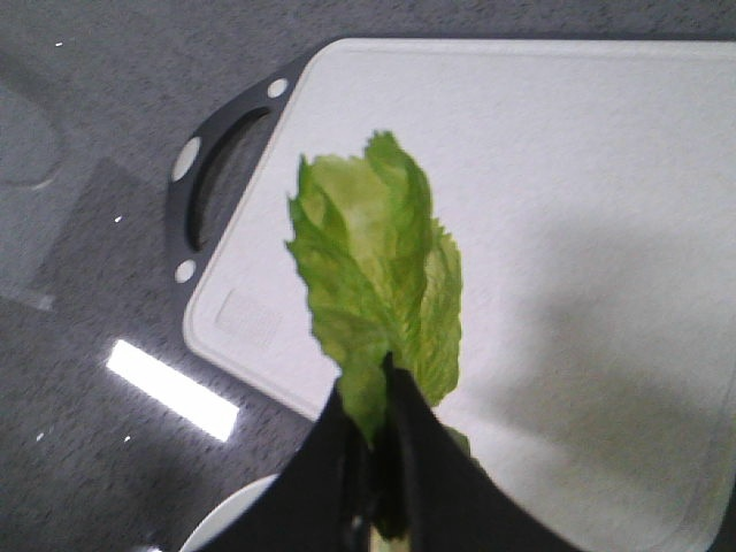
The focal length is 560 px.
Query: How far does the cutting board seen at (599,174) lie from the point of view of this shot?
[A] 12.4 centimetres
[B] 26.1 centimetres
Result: B
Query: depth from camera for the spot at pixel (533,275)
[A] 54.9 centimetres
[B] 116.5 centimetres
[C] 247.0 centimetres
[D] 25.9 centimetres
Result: D
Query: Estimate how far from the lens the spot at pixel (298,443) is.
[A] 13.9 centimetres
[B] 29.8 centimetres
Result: B
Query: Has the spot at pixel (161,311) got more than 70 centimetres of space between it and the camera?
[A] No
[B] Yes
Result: A
